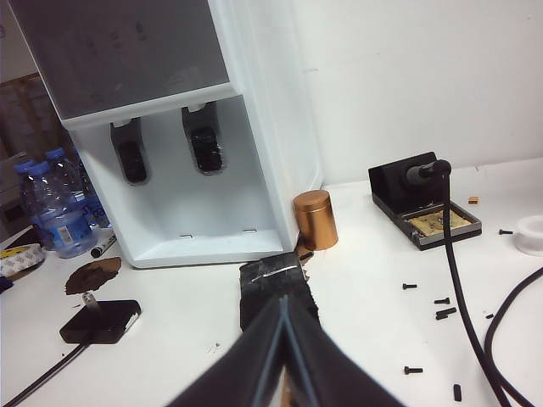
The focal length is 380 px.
* **lens-to-surface at column 179, row 149 distance:** 48.8 centimeters
* **camera-to-surface at column 490, row 16 distance:** 51.6 centimeters
* **depth reading for the surface at column 305, row 96:** 59.4 centimeters
* **distance camera to the surface at column 320, row 233:** 47.1 centimeters
* **the surface at column 417, row 125 depth:** 60.2 centimeters
* **depth of the surface at column 285, row 72:** 50.1 centimeters
* **the surface at column 117, row 195 z-depth:** 51.0 centimeters
